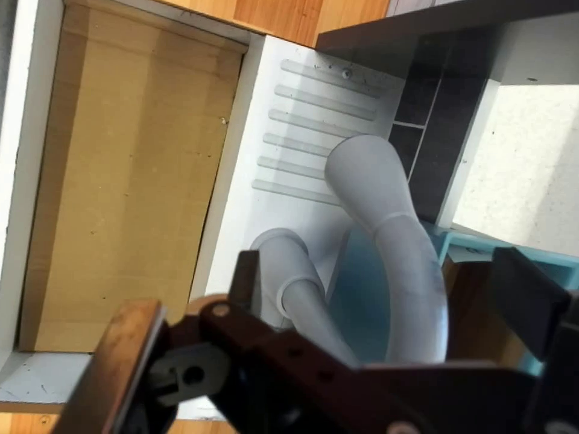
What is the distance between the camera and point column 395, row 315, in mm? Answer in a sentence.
Point column 395, row 315 is at a depth of 164 mm.
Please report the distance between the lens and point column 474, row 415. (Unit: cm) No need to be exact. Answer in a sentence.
Point column 474, row 415 is at a depth of 8 cm.
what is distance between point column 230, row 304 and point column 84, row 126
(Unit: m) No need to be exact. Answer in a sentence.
In the real scene, point column 230, row 304 and point column 84, row 126 are separated by 0.33 m, point to point.
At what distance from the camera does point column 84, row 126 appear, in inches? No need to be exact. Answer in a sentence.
Seen from the camera, point column 84, row 126 lies at a depth of 15 in.
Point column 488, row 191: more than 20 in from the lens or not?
yes
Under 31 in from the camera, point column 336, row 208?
yes
